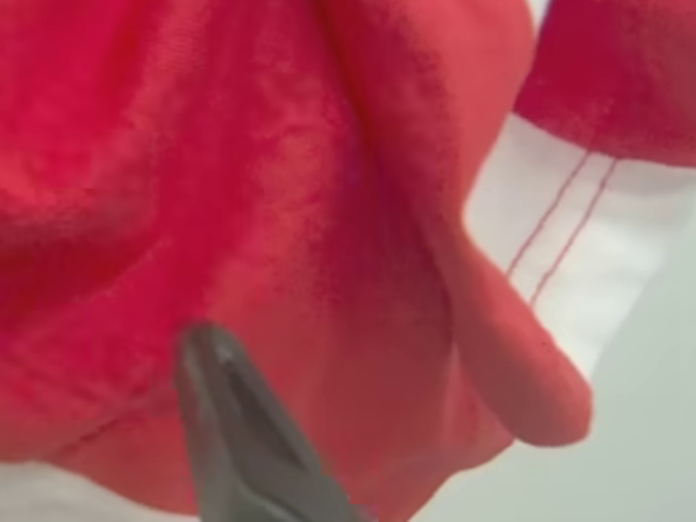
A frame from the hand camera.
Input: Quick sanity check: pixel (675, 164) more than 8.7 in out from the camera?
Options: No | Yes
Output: No
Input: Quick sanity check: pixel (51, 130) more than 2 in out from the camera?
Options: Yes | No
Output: Yes
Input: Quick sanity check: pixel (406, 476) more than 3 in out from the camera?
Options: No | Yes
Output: Yes
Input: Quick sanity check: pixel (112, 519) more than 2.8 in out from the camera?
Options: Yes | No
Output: Yes
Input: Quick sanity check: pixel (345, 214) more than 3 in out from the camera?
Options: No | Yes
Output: Yes
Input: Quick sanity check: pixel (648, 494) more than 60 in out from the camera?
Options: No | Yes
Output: No
